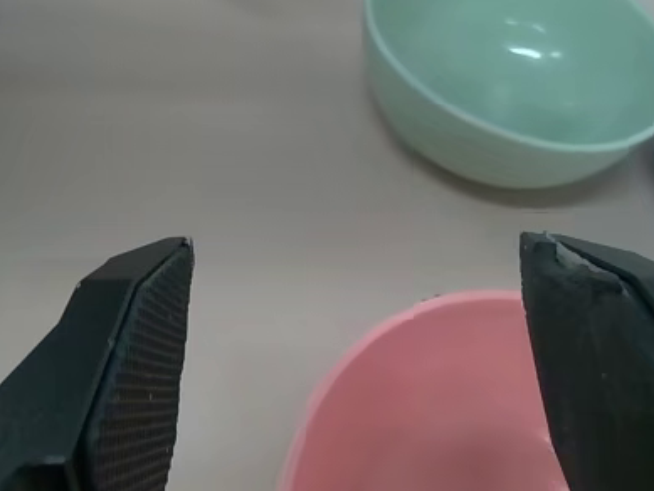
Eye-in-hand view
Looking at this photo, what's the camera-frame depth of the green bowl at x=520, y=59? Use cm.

32.3 centimeters

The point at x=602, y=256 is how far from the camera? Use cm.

8.2 centimeters

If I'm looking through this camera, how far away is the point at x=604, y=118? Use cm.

28.4 centimeters

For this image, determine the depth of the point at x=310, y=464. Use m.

0.155 meters

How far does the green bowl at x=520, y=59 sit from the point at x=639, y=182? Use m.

0.080 meters

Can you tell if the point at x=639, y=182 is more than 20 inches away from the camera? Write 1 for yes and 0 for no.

0

